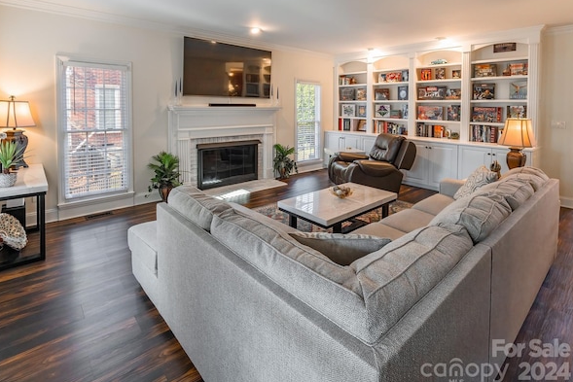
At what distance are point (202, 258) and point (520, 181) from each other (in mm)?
2268

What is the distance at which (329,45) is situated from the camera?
660 cm

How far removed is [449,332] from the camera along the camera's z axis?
119 cm

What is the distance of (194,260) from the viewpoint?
173cm

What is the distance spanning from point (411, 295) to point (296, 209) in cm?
241

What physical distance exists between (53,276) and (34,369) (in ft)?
3.97

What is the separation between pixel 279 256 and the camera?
4.28ft

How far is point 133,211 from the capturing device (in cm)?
477

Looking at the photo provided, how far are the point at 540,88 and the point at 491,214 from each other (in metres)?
4.67

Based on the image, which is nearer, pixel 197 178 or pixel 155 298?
pixel 155 298

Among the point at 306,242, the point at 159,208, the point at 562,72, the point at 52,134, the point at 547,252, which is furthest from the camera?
the point at 562,72

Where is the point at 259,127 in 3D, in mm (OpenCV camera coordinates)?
(-509, -1178, 6517)

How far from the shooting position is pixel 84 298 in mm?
2583

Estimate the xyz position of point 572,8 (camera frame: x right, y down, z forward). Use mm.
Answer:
(3328, -2130, 4126)

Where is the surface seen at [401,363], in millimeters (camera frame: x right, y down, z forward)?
(302, 453, 932)

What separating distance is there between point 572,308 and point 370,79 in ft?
18.6

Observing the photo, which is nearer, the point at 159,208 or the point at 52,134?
the point at 159,208

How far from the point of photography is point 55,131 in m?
4.25

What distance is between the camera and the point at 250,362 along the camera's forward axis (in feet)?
4.37

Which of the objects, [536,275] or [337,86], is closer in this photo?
[536,275]

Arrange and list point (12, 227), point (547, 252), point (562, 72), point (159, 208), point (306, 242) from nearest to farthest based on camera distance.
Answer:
point (306, 242)
point (159, 208)
point (547, 252)
point (12, 227)
point (562, 72)

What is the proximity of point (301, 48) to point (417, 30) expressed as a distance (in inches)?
91.3

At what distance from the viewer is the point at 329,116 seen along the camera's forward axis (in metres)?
8.07
